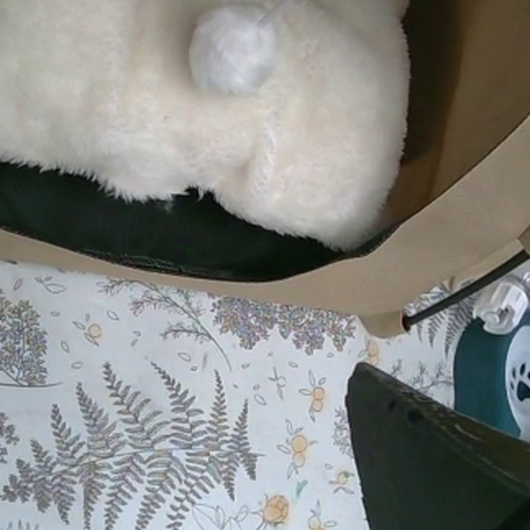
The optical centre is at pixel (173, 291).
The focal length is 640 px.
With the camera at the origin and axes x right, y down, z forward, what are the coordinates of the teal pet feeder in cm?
(27.1, 6.9, 49.7)
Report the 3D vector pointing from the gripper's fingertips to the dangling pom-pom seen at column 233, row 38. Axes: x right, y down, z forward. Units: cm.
(2.6, -12.1, 10.8)
